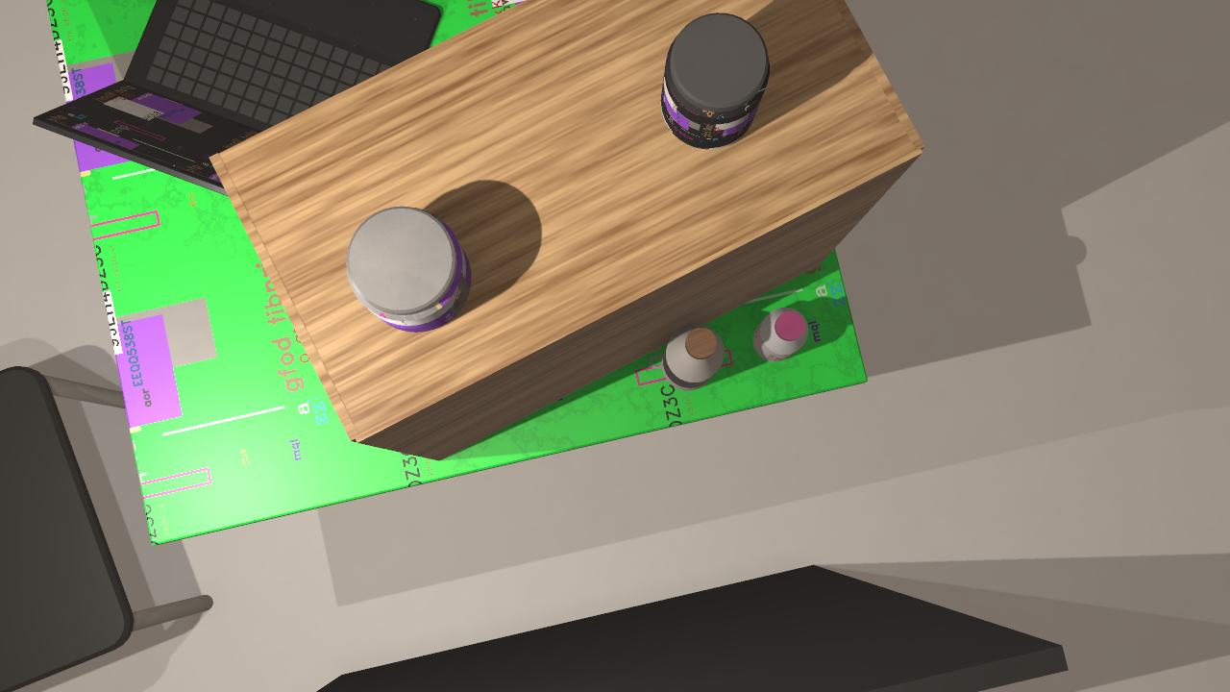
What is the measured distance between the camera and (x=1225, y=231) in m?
2.605

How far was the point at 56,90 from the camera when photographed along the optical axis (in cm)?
261.9

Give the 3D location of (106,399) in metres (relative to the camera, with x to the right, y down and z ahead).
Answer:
(-0.847, 0.089, 2.400)

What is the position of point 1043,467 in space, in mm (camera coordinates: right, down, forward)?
(759, 216, 2559)

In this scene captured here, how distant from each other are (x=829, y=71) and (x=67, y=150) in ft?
6.203

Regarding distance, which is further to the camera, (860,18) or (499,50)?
(860,18)

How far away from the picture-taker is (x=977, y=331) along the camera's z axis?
8.476ft

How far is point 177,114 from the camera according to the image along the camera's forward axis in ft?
5.291

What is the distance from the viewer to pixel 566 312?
3.598 feet

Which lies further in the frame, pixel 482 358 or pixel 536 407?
pixel 536 407

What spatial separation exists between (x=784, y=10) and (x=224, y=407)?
32.84 inches

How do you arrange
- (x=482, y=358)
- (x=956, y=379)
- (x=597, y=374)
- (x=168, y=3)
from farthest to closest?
1. (x=956, y=379)
2. (x=168, y=3)
3. (x=597, y=374)
4. (x=482, y=358)

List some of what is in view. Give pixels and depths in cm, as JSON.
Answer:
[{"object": "jar", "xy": [408, 269], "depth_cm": 100.3}]

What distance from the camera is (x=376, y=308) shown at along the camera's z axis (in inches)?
39.61

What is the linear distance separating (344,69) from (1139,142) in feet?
5.215

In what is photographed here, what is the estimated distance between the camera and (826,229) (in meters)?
1.305

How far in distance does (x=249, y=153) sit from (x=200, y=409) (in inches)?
23.49

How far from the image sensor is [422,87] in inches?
43.87
